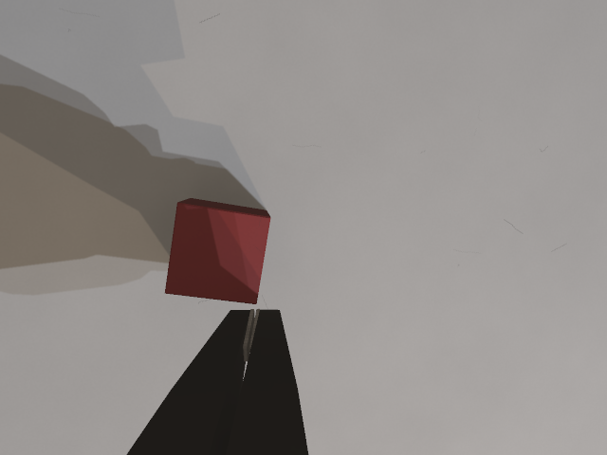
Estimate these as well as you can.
Of the two, the spot at (588, 79) and the cube at (217, 251), the farther is the spot at (588, 79).
Relative to the camera, the spot at (345, 156) sits at a depth of 5.8 inches.
Along the camera's viewing axis, the spot at (9, 313) is 5.4 inches out.
The estimated depth of the spot at (122, 222) from the camera is 5.4 inches.
Going straight from the spot at (67, 169) to the cube at (217, 251) covers 2.5 inches.
